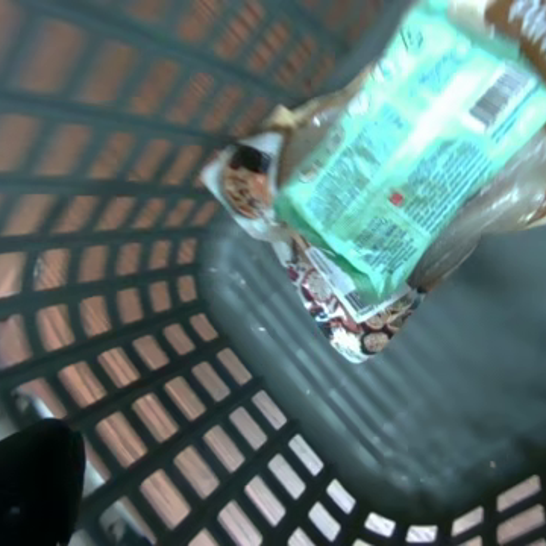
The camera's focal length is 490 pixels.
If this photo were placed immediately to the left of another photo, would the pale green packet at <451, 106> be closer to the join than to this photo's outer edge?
yes
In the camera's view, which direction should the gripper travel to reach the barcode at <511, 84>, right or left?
right
